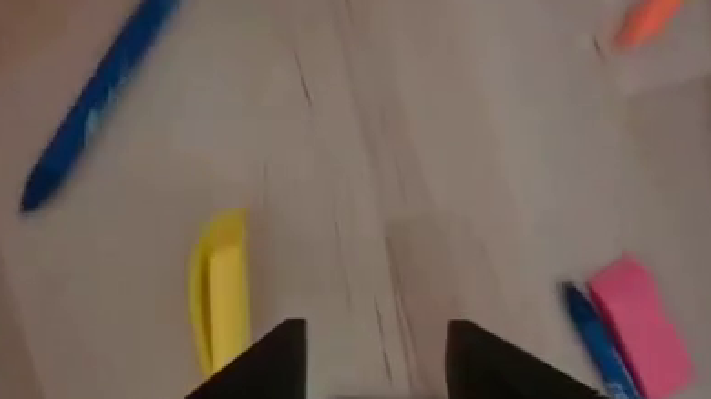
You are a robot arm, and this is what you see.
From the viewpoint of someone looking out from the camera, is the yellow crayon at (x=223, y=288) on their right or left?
Left
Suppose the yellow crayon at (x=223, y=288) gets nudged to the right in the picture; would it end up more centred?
Yes
